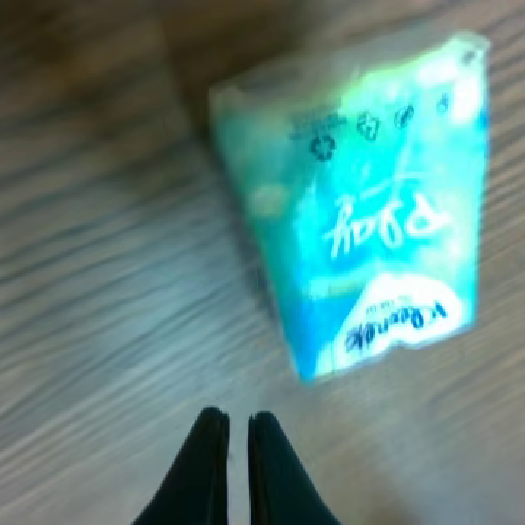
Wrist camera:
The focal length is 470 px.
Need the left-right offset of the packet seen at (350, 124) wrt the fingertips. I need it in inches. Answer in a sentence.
The lateral move that lines the hand up with the packet seen at (350, 124) is 0.7 inches right.

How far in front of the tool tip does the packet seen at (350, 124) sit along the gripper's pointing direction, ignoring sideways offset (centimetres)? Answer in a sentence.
In the gripper's forward direction, the gap from the tips to the packet seen at (350, 124) measures 1.6 centimetres.

